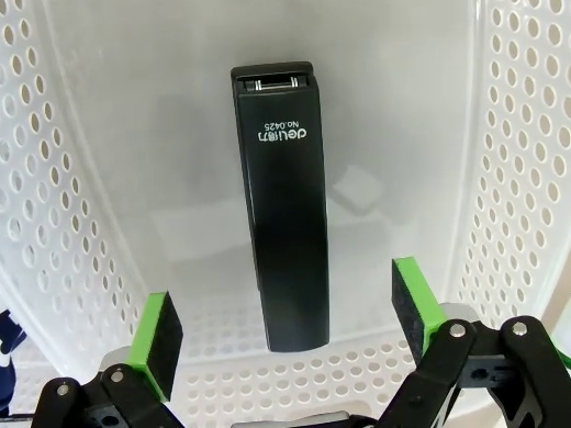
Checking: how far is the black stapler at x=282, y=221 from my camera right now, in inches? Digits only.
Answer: 5.5
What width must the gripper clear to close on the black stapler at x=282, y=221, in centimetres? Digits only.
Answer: 2.8
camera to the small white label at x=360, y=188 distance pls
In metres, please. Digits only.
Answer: 0.190
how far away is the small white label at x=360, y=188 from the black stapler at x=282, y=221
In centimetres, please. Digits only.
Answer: 6.6
